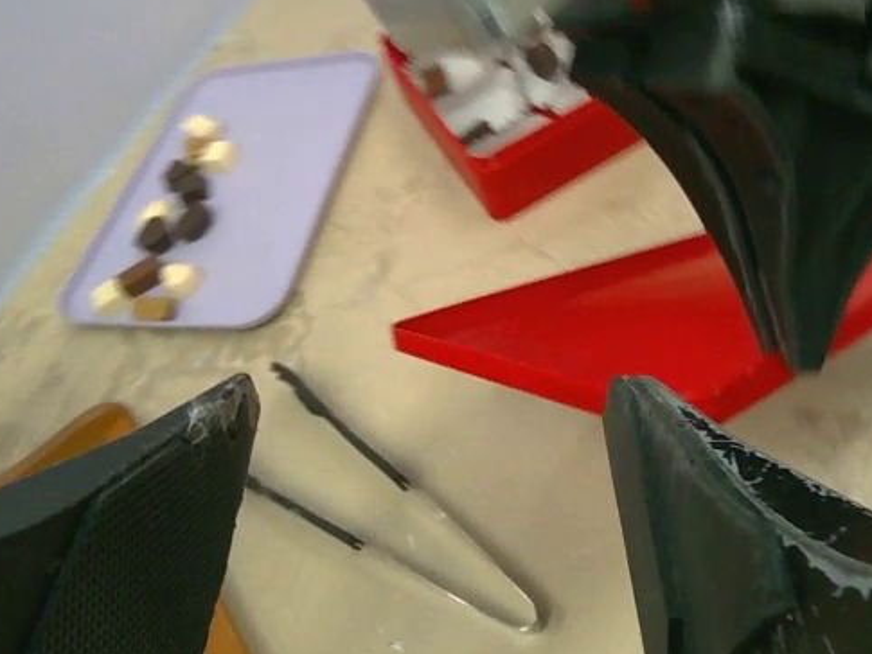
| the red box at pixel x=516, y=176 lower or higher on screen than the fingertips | higher |
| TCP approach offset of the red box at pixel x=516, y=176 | 32 centimeters |
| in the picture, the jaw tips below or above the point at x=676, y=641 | above |
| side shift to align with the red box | 3 centimeters to the right |
